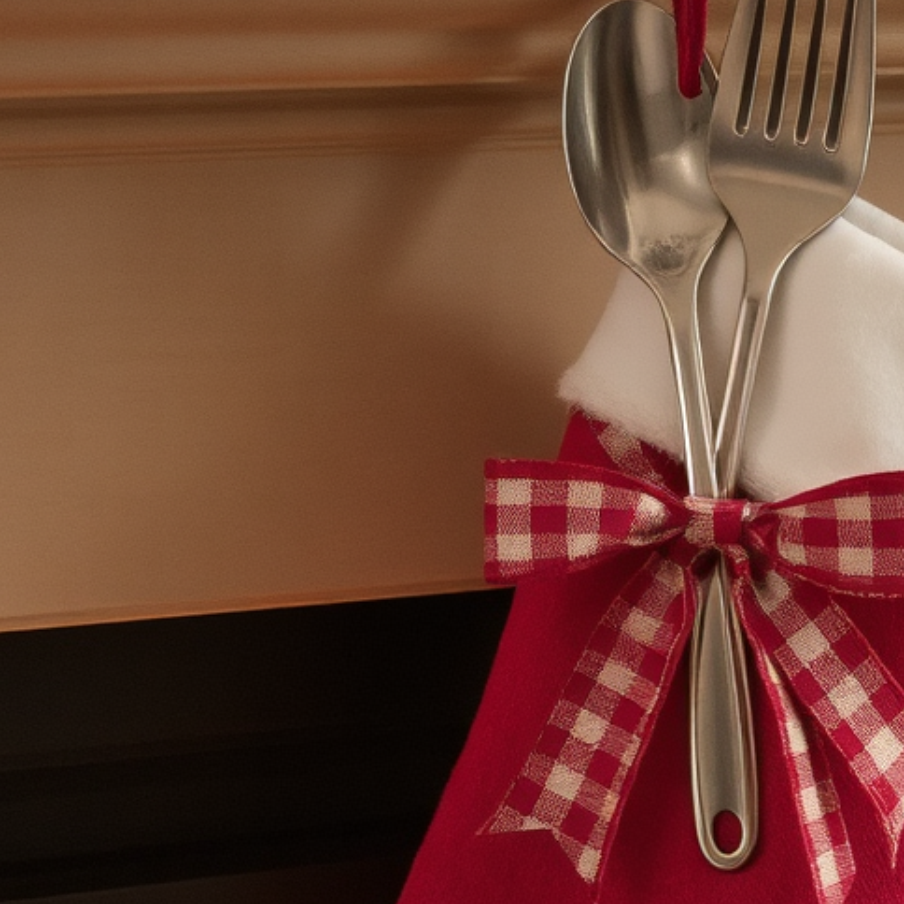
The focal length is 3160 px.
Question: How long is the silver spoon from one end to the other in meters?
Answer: ~0.189 metres

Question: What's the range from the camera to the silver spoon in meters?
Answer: ~0.693 metres

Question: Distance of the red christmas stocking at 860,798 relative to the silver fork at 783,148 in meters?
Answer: ~0.144 metres

